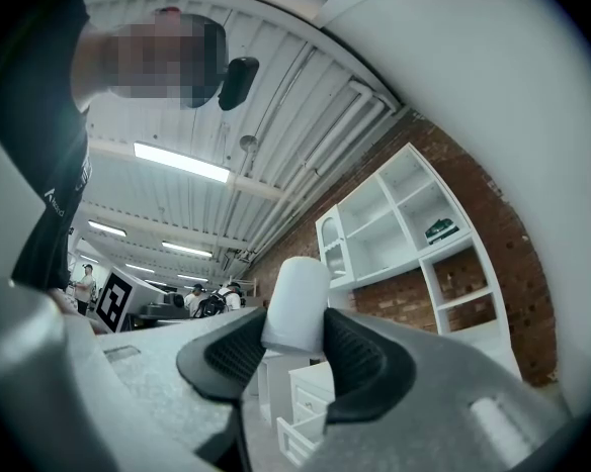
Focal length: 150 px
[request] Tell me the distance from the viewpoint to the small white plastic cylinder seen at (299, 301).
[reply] The small white plastic cylinder seen at (299, 301) sits 94 millimeters from the camera.
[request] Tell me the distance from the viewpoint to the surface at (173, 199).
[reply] The surface at (173, 199) sits 2411 millimeters from the camera.
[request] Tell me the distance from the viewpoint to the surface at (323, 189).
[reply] The surface at (323, 189) sits 2027 millimeters from the camera.
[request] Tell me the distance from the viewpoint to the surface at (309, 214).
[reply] The surface at (309, 214) sits 2323 millimeters from the camera.
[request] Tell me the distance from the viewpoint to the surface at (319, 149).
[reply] The surface at (319, 149) sits 1467 millimeters from the camera.
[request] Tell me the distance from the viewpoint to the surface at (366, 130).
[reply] The surface at (366, 130) sits 1283 millimeters from the camera.
